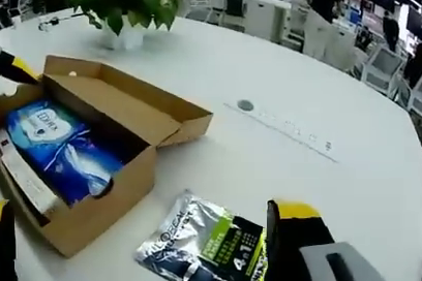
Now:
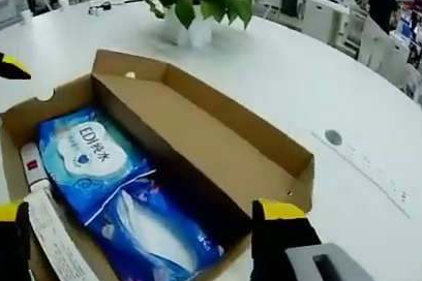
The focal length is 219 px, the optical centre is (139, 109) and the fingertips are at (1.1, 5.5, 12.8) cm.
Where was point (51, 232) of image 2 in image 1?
[21, 171]
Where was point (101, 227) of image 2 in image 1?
[55, 167]
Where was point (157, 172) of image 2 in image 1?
[91, 131]
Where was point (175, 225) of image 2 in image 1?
[102, 159]
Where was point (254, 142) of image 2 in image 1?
[160, 107]
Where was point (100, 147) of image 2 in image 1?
[52, 123]
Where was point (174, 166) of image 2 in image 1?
[102, 126]
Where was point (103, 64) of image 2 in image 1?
[52, 66]
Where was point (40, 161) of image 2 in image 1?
[10, 139]
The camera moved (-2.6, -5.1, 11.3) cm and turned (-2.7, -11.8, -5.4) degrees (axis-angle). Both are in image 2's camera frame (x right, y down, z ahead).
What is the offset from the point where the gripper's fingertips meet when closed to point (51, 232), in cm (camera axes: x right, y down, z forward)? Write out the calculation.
Same point in image 1: (21, 171)
Lens distortion: too large to triangulate
Estimated depth ≈ 15.5 cm
Right of the camera ≈ -7.6 cm
Down from the camera ≈ 10.7 cm
From the fingertips = (right, down, depth) − fingertips = (-7.6, 10.7, 15.5) − (1.1, 5.5, 12.8) = (-8.7, 5.2, 2.7) cm
If I closed now, would that point be between the fingertips? no
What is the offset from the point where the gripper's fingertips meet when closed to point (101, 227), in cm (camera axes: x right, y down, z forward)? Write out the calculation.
Same point in image 1: (55, 167)
Lens distortion: too large to triangulate
Estimated depth ≈ 17.9 cm
Right of the camera ≈ -3.5 cm
Down from the camera ≈ 11.0 cm
From the fingertips = (right, down, depth) − fingertips = (-3.5, 11.0, 17.9) − (1.1, 5.5, 12.8) = (-4.6, 5.5, 5.1) cm
If I closed now, would that point be between the fingertips? no
